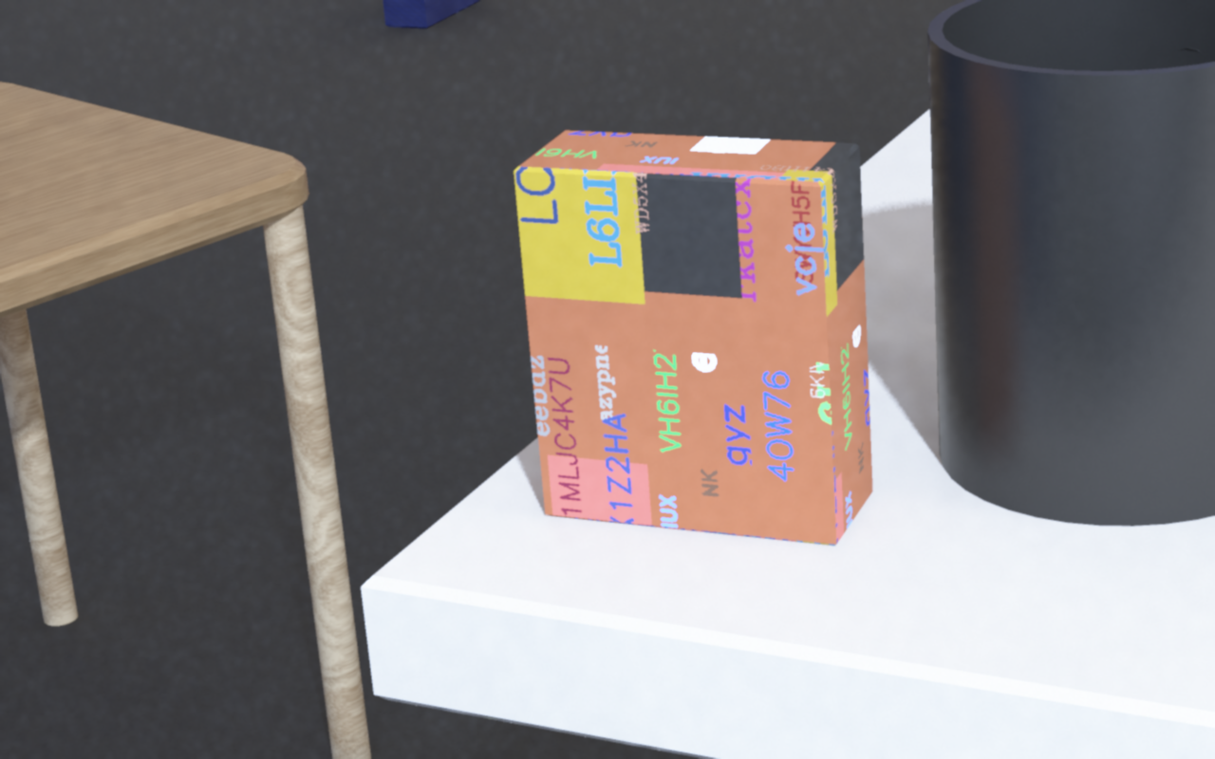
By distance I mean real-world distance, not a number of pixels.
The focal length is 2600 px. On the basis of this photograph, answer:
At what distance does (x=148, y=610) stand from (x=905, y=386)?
63.97 inches

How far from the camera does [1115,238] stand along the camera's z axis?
1.712 feet

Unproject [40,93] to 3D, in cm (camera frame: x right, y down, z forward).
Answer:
(-43.0, -21.7, 196.5)

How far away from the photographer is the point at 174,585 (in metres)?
2.212

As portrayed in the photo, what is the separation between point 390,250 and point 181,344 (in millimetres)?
327

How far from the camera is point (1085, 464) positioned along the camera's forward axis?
1.779 ft

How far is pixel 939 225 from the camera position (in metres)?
0.556

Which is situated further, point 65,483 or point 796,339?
point 65,483

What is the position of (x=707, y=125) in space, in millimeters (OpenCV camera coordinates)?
(129, -328, 3348)

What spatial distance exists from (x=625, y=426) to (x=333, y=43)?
11.137ft

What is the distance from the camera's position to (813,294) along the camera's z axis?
52.6cm

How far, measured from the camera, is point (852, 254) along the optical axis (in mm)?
540

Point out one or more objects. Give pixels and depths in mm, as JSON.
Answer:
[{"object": "box", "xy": [699, 332], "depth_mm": 539}]

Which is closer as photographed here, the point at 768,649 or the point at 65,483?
the point at 768,649

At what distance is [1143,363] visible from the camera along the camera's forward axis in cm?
53.1

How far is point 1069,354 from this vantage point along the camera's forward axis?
1.753 ft

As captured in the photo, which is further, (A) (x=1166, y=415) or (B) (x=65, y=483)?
(B) (x=65, y=483)

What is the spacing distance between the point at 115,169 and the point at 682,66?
6.319 ft
